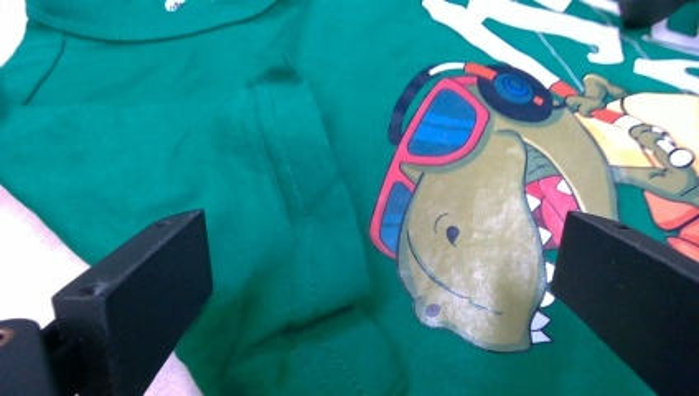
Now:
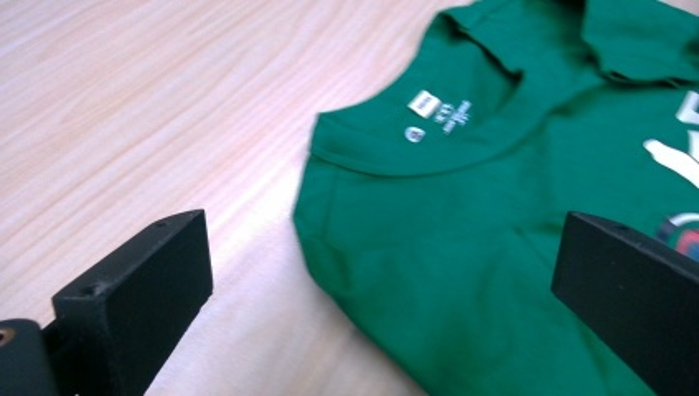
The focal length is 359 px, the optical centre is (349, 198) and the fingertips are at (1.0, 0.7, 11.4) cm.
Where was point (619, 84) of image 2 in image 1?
out of view
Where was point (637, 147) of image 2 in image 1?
[414, 4]
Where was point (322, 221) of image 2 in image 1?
[30, 88]
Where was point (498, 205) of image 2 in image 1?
[238, 63]
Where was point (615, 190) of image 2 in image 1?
[377, 45]
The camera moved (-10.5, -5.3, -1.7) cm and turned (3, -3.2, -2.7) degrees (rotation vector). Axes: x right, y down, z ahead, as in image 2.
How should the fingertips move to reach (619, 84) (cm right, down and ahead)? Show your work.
In image 1: out of view, so can't triangulate
Estimated depth ≈ 20.7 cm
Right of the camera = (x − centre x) × depth / focal length = (619 − 349) × 20.7 / 359 = 15.6 cm
Down from the camera = (y − centre y) × depth / focal length = (84 − 198) × 20.7 / 359 = -6.6 cm
From the fingertips = (right, down, depth) − fingertips = (15.6, -6.6, 20.7) − (1.0, 0.7, 11.4) = (14.6, -7.3, 9.3) cm
If I closed now, would that point be between the fingertips? no
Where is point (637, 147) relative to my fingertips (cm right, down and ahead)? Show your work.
In image 1: (414, 4)
Lens distortion: small
With the camera's turn undone = (414, 4) rotated by (-3, 3.2, 2.7) degrees = (441, 29)
Parallax in x = 441 − 637 = -196 px
Pixels from centre = 441 − 349 = 92 px
Depth = (focal length × move right − pixels from centre × move ahead) / parallax = (359 × (-10.5) − 92 × (-1.7)) / (-196) = (-3769.5 − (-156.4)) / (-196) = -3613.1 / (-196) = 18.4 cm
Right of the camera = (x − centre x) × depth / focal length = (637 − 349) × 18.4 / 359 = 14.8 cm
Down from the camera = (y − centre y) × depth / focal length = (147 − 198) × 18.4 / 359 = -2.6 cm
From the fingertips = (right, down, depth) − fingertips = (14.8, -2.6, 18.4) − (1.0, 0.7, 11.4) = (13.8, -3.3, 7.0) cm
If I closed now, would that point be between the fingertips? no
